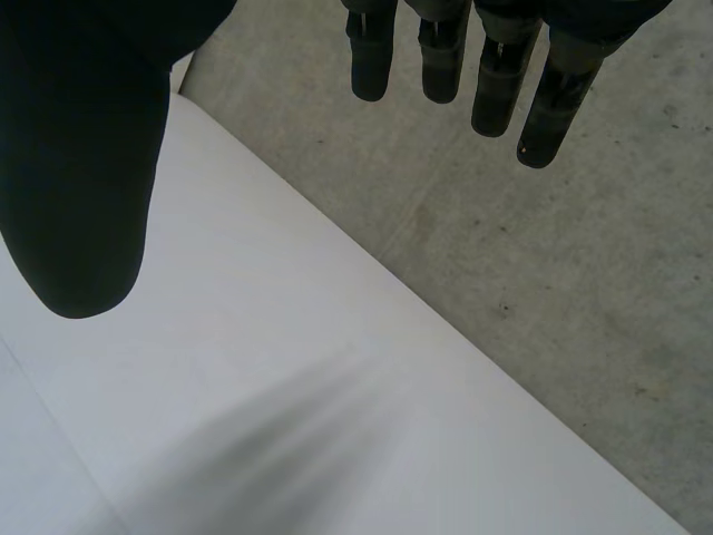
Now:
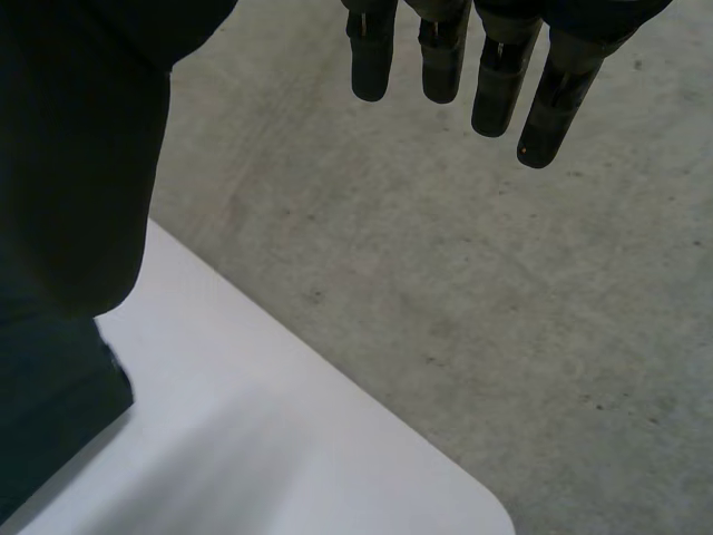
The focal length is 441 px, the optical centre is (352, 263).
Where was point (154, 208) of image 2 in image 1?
[344, 219]
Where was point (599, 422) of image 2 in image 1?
out of view
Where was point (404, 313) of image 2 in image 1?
[609, 336]
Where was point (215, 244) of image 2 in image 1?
[400, 254]
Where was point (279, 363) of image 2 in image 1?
[468, 378]
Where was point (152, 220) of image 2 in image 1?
[341, 230]
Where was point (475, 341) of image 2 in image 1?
[704, 376]
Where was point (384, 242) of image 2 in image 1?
[588, 256]
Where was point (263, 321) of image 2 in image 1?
[448, 333]
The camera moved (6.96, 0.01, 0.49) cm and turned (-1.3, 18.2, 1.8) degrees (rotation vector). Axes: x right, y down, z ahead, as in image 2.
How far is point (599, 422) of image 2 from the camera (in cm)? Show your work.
Match in image 1: out of view, so can't triangulate
Depth by eye ≈ 63.4 cm
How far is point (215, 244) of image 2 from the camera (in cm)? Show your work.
Match in image 1: (400, 254)
Lens distortion: small
With the camera's turn undone = (400, 254) rotated by (1.3, -18.2, -1.8) degrees = (258, 244)
Shift in x = 258 − 215 = 43 px
Pixels from centre = 258 − 352 = -94 px
Depth = (focal length × move right − pixels from centre × move ahead) / shift = (441 × 6.96 − (-94) × 0.49) / 43 = (3069.36 − (-46.06)) / 43 = 3115.42 / 43 = 72.5 cm
